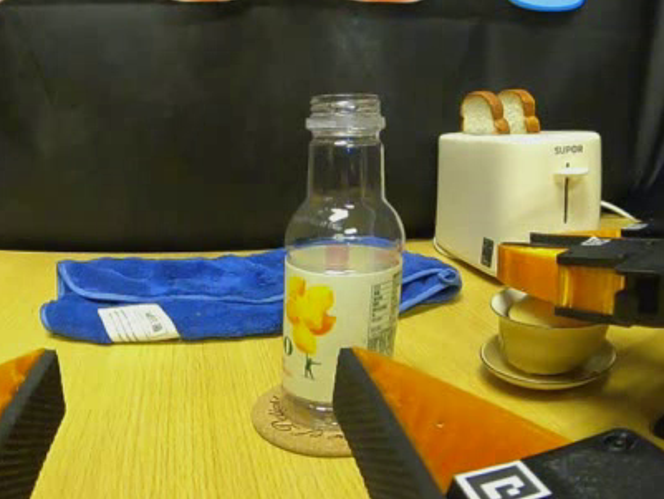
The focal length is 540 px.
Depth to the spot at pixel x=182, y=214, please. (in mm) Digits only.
599
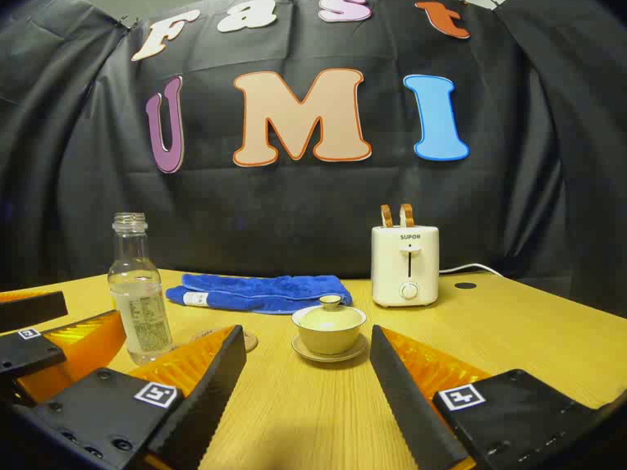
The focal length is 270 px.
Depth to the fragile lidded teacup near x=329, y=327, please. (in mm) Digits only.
284
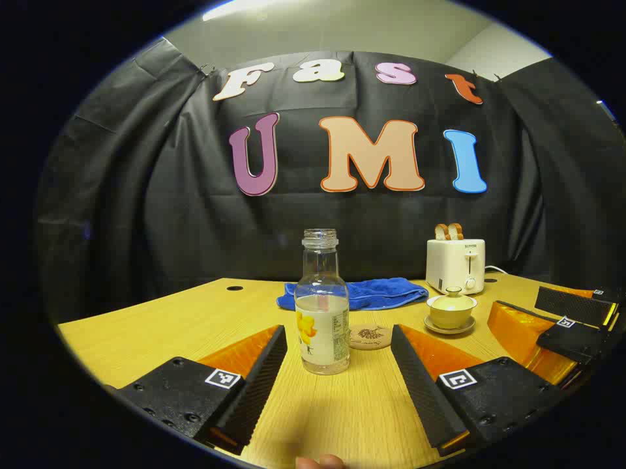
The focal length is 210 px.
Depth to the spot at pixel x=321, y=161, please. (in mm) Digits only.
645
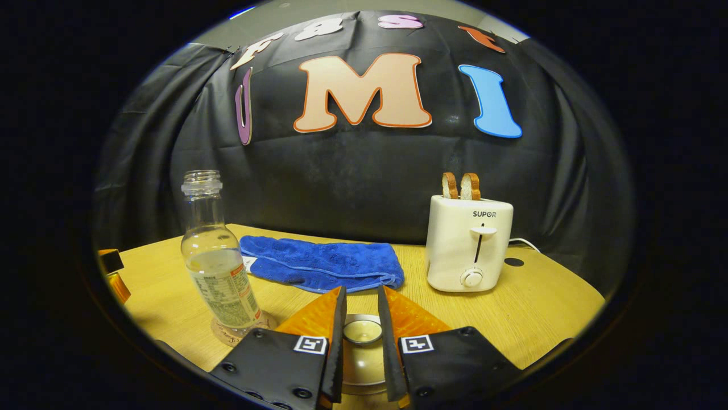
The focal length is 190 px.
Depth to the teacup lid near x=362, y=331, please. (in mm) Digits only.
93
